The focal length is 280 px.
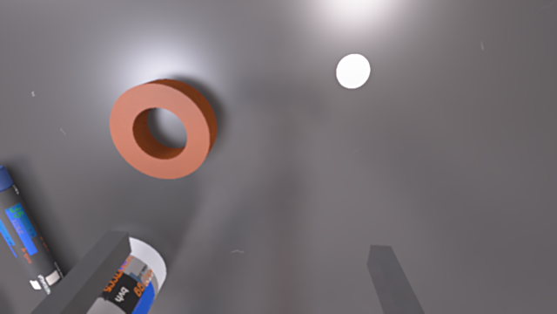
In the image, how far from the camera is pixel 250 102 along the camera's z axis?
0.577 feet

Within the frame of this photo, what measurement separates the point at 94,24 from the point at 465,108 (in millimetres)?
223

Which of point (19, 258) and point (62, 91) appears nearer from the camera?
point (62, 91)

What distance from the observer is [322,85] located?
170 mm

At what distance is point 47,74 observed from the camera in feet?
0.568

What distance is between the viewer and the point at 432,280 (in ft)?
0.747

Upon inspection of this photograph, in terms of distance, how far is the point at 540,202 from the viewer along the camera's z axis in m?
0.197

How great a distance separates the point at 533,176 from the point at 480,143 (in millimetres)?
46

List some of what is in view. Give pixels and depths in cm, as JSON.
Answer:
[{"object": "coin", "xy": [352, 71], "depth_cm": 16.5}, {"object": "marker", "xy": [26, 239], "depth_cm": 20.6}]

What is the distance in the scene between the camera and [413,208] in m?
0.202

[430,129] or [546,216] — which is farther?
[546,216]

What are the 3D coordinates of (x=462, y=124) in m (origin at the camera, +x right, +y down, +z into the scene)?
(0.115, -0.020, 0.177)

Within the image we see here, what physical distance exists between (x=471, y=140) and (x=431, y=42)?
6.9cm

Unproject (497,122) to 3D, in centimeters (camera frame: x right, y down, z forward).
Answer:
(13.5, -2.1, 17.6)

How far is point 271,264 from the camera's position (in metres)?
0.227

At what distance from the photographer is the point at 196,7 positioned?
156mm
